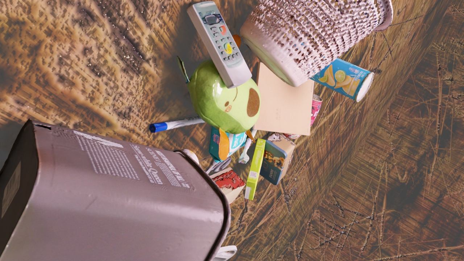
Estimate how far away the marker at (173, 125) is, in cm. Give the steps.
Edges: (149, 129), (202, 119)
Physical size parallel to the image plane ≈ 10.0 cm
Size in pixels = √((202 - 149)² + (129 - 119)²) = 54 px
Focal length ≈ 330 px
Distance from the camera = focal length × physical size / size in pixels = 330 × 10.0 / 54 = 61.1 cm
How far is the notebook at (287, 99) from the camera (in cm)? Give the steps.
Edges: (263, 63), (263, 130)
Physical size parallel to the image plane ≈ 16.2 cm
Size in pixels = 130 - 63 = 67 px
Distance from the camera = focal length × physical size / size in pixels = 330 × 16.2 / 67 = 79.8 cm
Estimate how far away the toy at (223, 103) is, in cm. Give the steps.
Edges: (178, 57), (227, 156)
Physical size parallel to the image plane ≈ 20.0 cm
Size in pixels = √((227 - 178)² + (156 - 57)²) = 110 px
Distance from the camera = focal length × physical size / size in pixels = 330 × 20.0 / 110 = 60.0 cm
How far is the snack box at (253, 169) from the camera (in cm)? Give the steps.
Edges: (262, 139), (247, 199)
Physical size parallel to the image plane ≈ 17.3 cm
Size in pixels = √((262 - 247)² + (199 - 139)²) = 62 px
Distance from the camera = focal length × physical size / size in pixels = 330 × 17.3 / 62 = 92.1 cm
